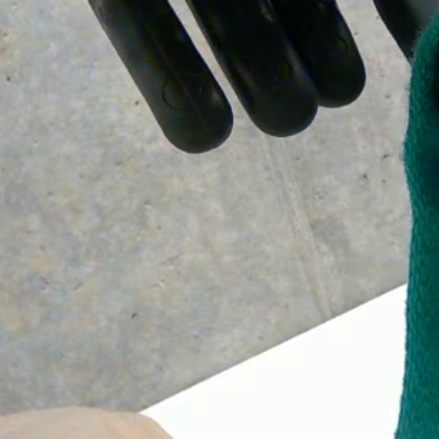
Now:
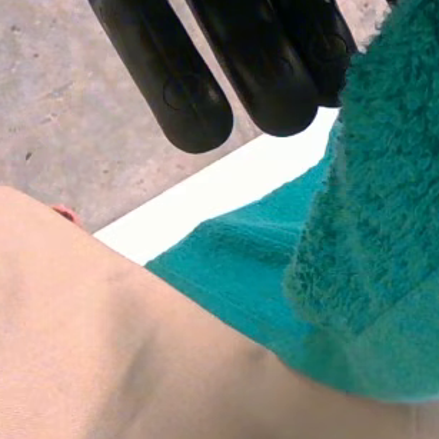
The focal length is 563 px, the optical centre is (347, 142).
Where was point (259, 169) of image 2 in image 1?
[338, 363]
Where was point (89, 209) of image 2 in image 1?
[174, 371]
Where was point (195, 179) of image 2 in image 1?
[274, 354]
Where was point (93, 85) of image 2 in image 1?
[201, 256]
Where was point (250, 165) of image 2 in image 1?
[329, 354]
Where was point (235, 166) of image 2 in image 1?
[313, 351]
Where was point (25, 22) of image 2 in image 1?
[155, 197]
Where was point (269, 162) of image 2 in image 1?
[348, 357]
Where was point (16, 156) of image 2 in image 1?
[123, 315]
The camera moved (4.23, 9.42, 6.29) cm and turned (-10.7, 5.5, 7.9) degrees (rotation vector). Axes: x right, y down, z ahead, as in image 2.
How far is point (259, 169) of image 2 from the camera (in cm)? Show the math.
In image 1: (338, 363)
Lens distortion: small
With the camera's turn undone = (338, 363) rotated by (10.7, -5.5, -7.9) degrees = (308, 252)
Disparity in y = 252 - 169 = 83 px
Pixels from centre = 252 - 142 = 110 px
Depth = (focal length * move down - pixels from centre * move ahead) / disparity = (563 * 9.42 - 110 * 6.29) / 83 = (5303.46 - 691.9) / 83 = 4611.56 / 83 = 55.6 cm
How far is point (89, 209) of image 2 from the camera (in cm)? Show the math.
In image 1: (174, 371)
Lens distortion: small
With the camera's turn undone = (174, 371) rotated by (10.7, -5.5, -7.9) degrees = (151, 285)
Disparity in y = 285 - 209 = 76 px
Pixels from centre = 285 - 142 = 143 px
Depth = (focal length * move down - pixels from centre * move ahead) / disparity = (563 * 9.42 - 143 * 6.29) / 76 = (5303.46 - 899.47) / 76 = 4403.99 / 76 = 57.9 cm
